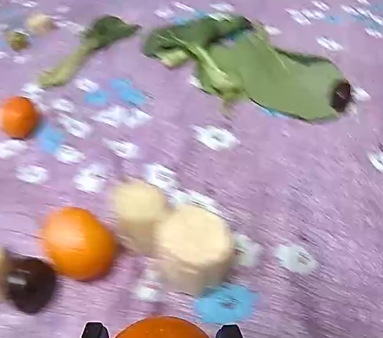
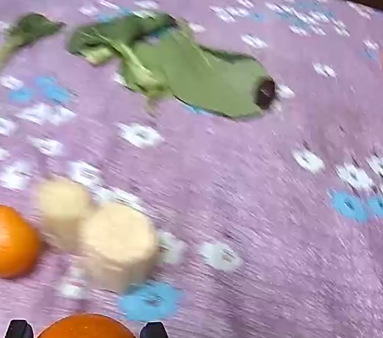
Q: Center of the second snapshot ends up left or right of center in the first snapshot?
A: Right
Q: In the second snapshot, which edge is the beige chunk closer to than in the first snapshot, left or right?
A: Left
